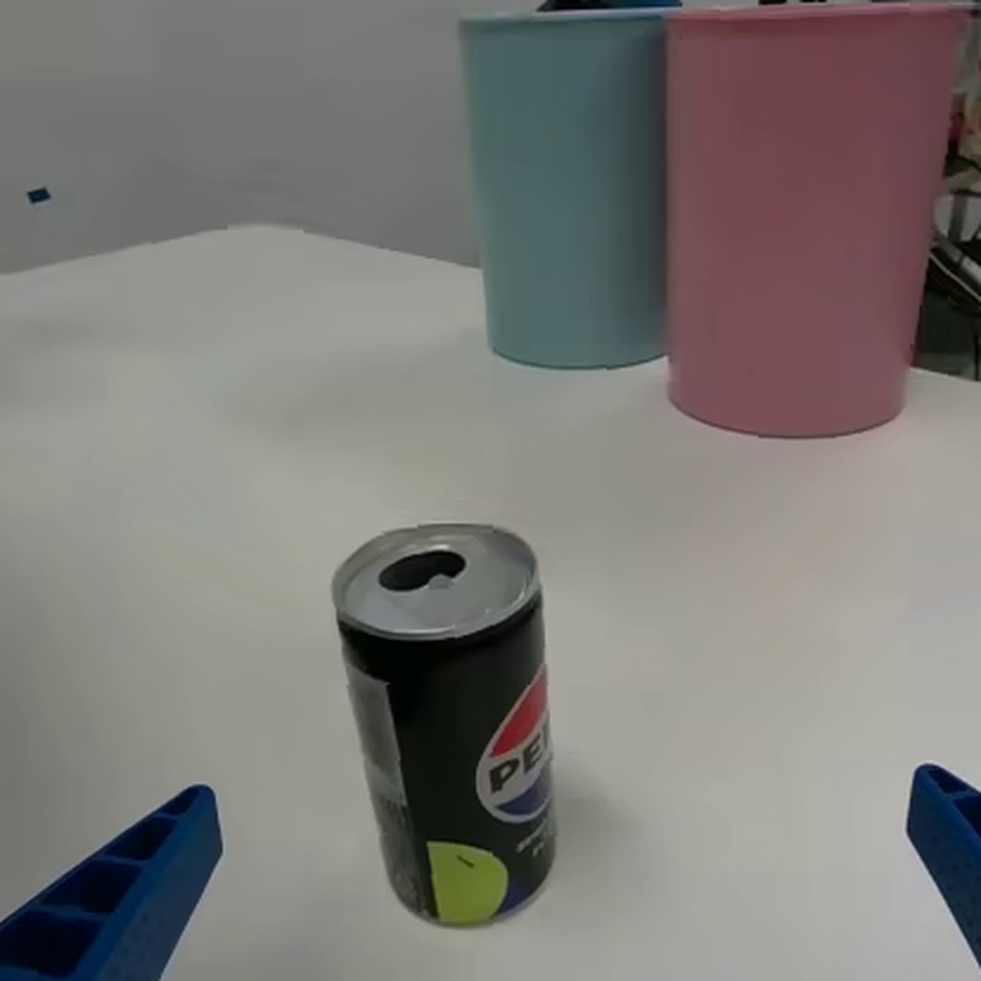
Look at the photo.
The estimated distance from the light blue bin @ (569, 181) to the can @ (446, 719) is 459 millimeters.
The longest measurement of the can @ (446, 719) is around 114 millimeters.
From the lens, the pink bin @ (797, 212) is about 479 millimeters away.
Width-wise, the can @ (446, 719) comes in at 49 millimeters.
